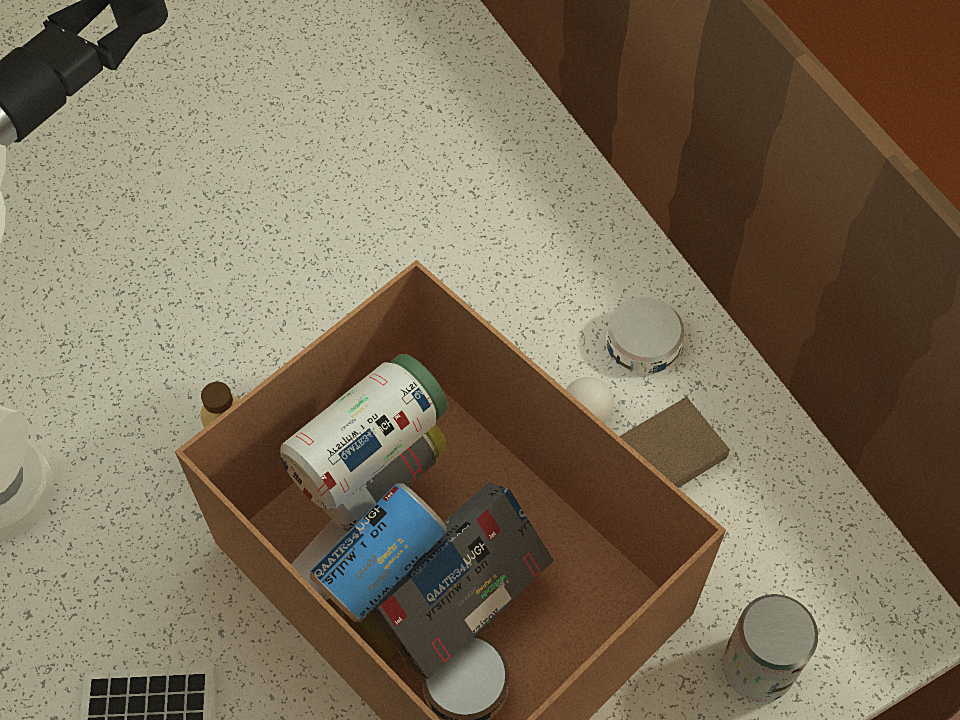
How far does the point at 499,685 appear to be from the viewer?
132.1 cm

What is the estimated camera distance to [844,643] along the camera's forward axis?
1.379 meters

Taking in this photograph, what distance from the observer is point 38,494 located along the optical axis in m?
1.427

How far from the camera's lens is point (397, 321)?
4.577 feet

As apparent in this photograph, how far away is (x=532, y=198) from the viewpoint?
5.432 feet

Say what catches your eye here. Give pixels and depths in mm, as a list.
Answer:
- can (769, 647): 1264 mm

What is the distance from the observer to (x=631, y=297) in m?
1.585

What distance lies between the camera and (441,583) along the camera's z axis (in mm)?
1299

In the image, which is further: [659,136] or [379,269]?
[659,136]

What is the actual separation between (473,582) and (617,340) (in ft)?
1.136

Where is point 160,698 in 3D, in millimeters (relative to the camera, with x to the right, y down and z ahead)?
(-312, 330, 1336)

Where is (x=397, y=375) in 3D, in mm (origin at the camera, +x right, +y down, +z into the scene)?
(-77, 14, 1279)

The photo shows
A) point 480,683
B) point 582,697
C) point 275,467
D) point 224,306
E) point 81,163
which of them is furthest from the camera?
point 81,163

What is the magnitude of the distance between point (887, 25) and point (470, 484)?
1733 millimetres

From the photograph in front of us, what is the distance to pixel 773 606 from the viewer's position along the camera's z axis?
1.284 m

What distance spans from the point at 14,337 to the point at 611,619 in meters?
0.744

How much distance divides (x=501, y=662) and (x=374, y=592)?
0.165 meters

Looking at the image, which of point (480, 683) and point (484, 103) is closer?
point (480, 683)
